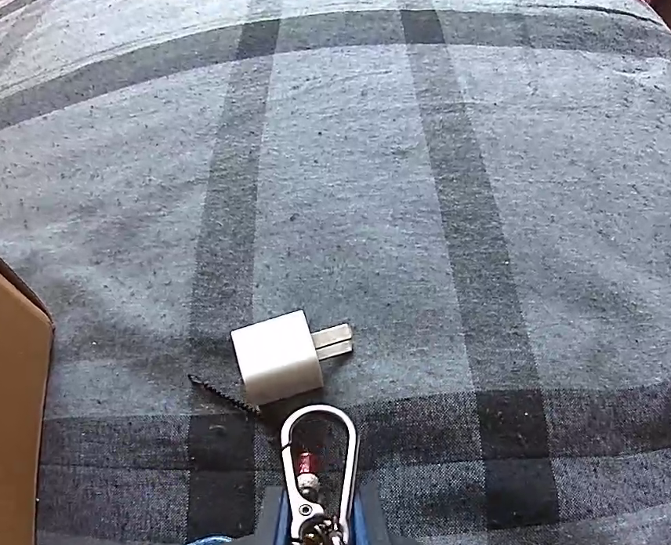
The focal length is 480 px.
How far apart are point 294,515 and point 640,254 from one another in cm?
19.8

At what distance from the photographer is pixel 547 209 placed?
22.1 cm

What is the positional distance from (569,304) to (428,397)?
0.253ft

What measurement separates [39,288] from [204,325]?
108 mm

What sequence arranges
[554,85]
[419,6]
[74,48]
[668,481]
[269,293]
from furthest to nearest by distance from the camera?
[74,48] > [419,6] > [554,85] > [269,293] > [668,481]

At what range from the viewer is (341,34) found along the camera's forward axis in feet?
1.040

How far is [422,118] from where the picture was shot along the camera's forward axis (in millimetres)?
262

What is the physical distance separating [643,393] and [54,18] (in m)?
0.613

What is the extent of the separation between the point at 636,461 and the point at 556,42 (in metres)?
0.288

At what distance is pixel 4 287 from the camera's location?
17.8cm

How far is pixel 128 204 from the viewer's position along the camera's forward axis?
9.80 inches

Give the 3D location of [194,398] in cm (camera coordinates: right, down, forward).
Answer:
(-5.9, 5.1, 18.9)

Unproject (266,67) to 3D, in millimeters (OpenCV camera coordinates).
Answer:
(-44, -140, 303)

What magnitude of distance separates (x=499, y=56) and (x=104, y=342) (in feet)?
0.972

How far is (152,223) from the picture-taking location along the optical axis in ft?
0.793

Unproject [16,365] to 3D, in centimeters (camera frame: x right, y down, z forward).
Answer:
(-14.1, 3.4, 17.8)

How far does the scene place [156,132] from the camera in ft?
0.919

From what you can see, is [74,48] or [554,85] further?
[74,48]

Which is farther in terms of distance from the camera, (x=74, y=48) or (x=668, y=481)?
(x=74, y=48)

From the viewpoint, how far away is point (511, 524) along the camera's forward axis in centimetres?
15.0

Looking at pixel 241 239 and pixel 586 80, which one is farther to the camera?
pixel 586 80

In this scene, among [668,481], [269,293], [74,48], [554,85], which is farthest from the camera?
[74,48]

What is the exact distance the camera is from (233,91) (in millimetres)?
293
